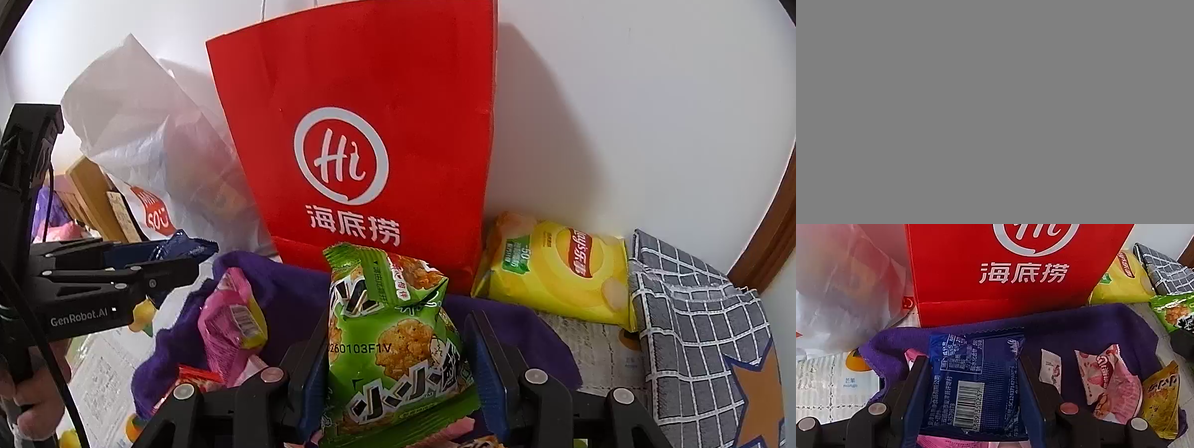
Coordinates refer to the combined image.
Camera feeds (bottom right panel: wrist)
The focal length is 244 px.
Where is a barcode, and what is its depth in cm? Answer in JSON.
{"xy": [975, 384], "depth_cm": 10.7}
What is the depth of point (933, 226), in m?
0.186
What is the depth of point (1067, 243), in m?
0.218
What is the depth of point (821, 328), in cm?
19.2
